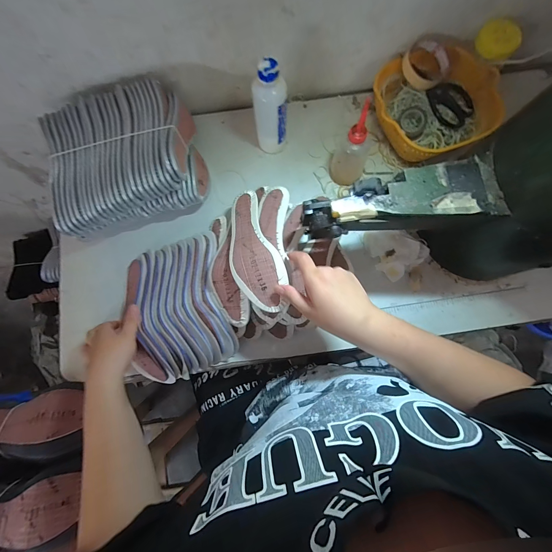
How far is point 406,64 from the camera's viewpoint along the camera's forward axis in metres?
0.496

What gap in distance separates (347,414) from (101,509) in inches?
12.05

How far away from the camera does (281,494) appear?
0.196 m

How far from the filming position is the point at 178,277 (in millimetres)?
485

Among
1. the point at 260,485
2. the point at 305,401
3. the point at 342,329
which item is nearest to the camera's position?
the point at 260,485

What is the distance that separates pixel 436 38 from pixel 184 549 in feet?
2.991

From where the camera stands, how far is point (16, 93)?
0.480 meters

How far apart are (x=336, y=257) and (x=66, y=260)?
1.671 feet

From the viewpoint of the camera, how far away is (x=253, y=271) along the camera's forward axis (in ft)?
1.350

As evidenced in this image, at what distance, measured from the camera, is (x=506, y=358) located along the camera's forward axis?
3.854 feet

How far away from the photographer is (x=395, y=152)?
0.561 metres

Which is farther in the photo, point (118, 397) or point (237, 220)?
point (237, 220)

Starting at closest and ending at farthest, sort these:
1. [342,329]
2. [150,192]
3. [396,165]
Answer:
[342,329], [150,192], [396,165]

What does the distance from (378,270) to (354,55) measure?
40.3 cm

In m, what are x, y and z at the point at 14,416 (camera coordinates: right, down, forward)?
(-0.434, 0.233, 0.457)

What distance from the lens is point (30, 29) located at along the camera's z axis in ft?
1.283

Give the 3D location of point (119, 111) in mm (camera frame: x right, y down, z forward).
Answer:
(-250, -262, 439)

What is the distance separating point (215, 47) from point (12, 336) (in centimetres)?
146.7

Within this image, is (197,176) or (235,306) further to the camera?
(197,176)

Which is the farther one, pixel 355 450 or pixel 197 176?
pixel 197 176

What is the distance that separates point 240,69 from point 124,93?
204 millimetres

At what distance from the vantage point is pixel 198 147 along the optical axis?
569 millimetres

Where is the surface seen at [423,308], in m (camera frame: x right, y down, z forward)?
(0.276, 0.060, 0.516)
